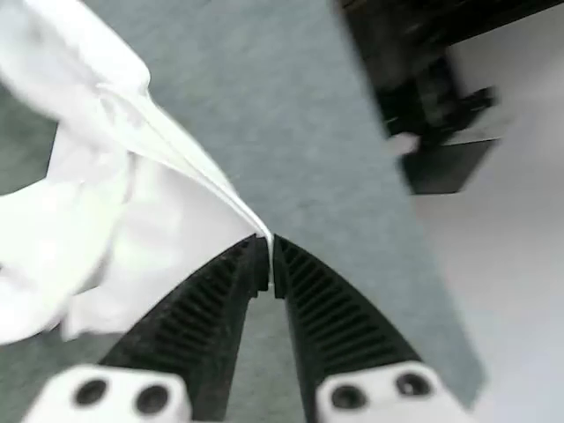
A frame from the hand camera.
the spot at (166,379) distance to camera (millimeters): 76
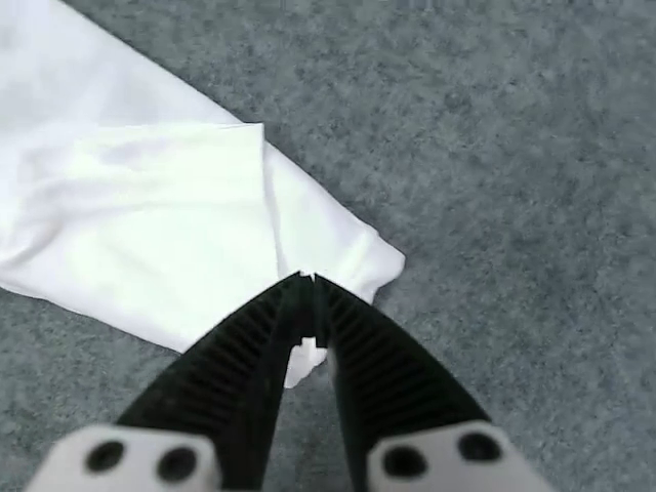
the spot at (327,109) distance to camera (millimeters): 228
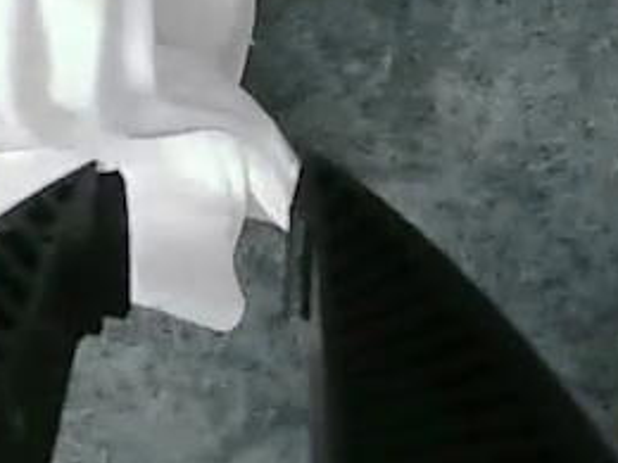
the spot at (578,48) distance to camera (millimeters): 169
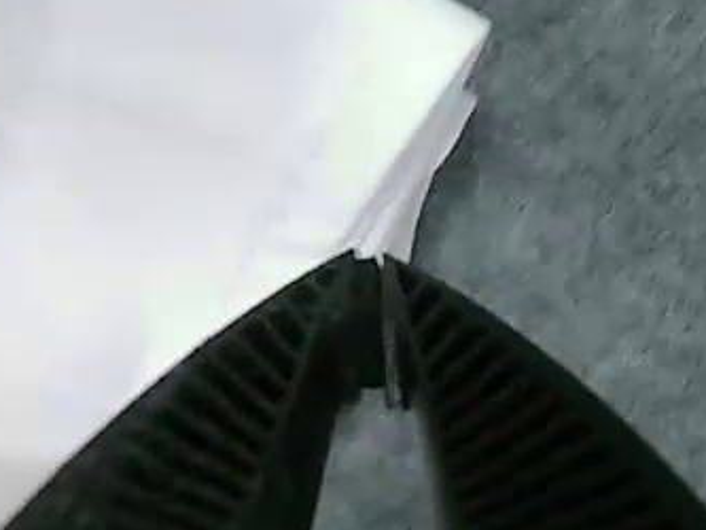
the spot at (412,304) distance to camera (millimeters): 122
